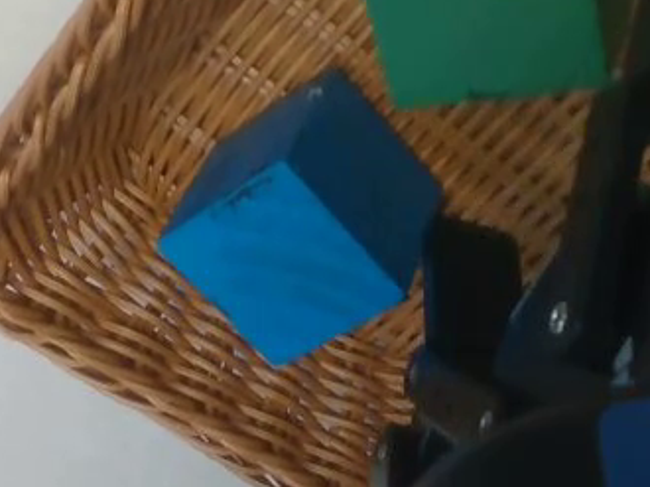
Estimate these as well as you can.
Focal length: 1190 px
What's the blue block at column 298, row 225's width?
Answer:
6.8 centimetres
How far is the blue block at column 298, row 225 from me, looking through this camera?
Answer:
29.7 centimetres
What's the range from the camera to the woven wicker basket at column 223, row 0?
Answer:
31.8 centimetres
